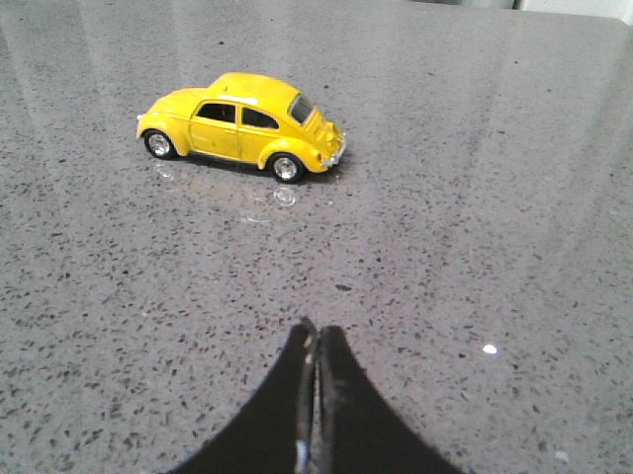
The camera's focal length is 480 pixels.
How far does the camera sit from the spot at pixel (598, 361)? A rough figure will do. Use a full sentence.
Measured from the camera, the spot at pixel (598, 361) is 17 cm away.
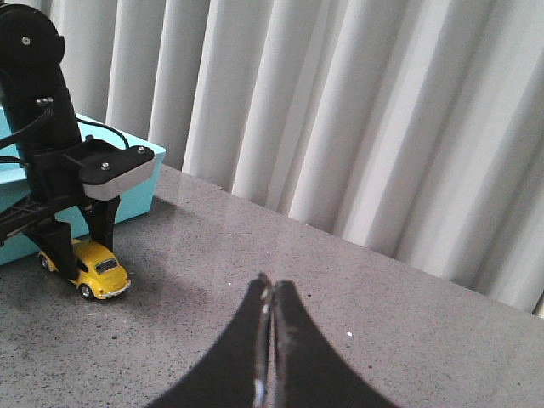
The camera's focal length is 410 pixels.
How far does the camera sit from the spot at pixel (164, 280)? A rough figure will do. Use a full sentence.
Measured from the camera, the spot at pixel (164, 280) is 50 cm away.
